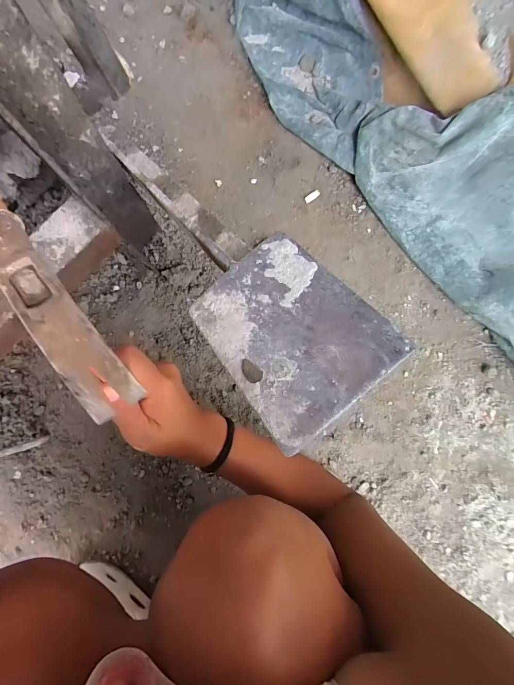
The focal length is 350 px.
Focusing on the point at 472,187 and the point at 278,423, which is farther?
the point at 472,187

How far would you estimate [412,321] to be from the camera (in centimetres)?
62.6

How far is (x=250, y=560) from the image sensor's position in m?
0.216

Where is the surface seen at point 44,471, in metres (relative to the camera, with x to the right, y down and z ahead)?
(-0.352, 0.214, 0.587)

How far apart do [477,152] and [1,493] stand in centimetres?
95.5

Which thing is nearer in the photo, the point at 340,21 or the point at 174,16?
the point at 340,21

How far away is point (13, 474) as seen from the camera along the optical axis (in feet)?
1.926

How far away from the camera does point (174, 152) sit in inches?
25.87

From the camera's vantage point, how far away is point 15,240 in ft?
0.575

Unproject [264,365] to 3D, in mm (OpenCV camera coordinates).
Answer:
(6, 19, 290)

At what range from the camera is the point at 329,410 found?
0.916ft

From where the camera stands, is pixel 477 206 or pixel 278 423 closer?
pixel 278 423

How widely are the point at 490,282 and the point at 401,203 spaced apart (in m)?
0.205

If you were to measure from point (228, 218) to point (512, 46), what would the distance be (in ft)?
1.585

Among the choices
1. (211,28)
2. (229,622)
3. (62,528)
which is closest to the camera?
(229,622)

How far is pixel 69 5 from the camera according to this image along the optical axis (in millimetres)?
347

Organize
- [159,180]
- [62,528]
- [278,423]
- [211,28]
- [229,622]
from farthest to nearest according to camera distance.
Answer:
[211,28] > [62,528] > [159,180] > [278,423] > [229,622]

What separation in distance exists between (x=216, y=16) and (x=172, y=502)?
87.7cm

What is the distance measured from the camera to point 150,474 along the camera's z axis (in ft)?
1.945

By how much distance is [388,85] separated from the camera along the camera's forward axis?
0.629 metres

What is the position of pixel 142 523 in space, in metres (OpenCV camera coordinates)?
(-0.188, 0.298, 0.584)

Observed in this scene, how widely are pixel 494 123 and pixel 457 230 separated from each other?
0.161 m

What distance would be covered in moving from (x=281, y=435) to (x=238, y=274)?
0.139 m
